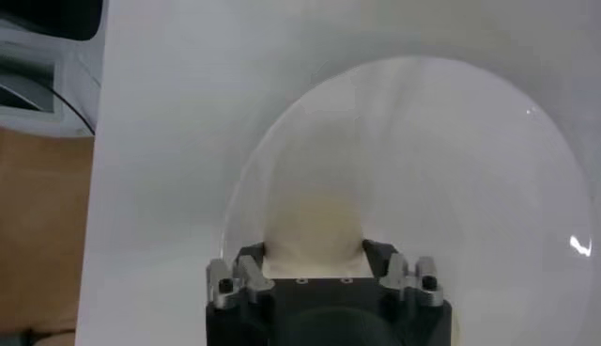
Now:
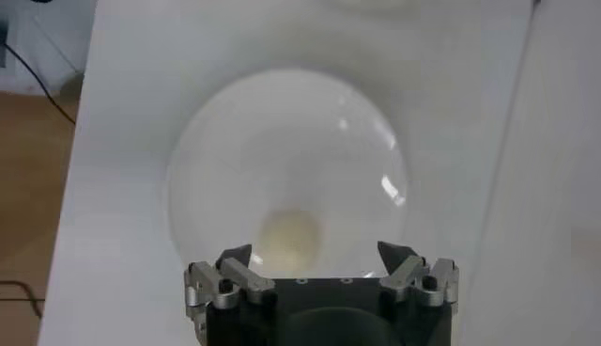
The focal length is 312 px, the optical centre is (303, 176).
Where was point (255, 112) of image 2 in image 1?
[346, 133]
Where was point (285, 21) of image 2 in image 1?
out of view
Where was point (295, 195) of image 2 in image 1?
[412, 254]
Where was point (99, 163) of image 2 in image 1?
[123, 232]
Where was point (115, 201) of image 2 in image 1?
[148, 287]
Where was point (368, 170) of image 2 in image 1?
[522, 206]
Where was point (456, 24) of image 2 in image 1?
out of view
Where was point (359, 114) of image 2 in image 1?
[505, 120]
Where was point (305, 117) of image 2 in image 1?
[420, 134]
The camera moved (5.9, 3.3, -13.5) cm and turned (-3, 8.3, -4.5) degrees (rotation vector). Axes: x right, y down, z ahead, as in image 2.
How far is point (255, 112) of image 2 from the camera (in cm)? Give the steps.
Same point in image 1: (346, 133)
Lens distortion: small
Without the rotation = (346, 133) rotated by (3, -8.3, 4.5) degrees = (305, 118)
Disparity in x = 305 - 255 = 50 px
Pixels from centre = 305 - 303 = 2 px
Depth = (focal length · move right - pixels from centre · move ahead) / disparity = (312 · 5.9 - 2 · (-13.5)) / 50 = (1840.8 - (-27)) / 50 = 1867.8 / 50 = 37.4 cm
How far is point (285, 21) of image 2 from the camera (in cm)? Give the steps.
Same point in image 1: out of view, so can't triangulate
Depth ≈ 39.1 cm
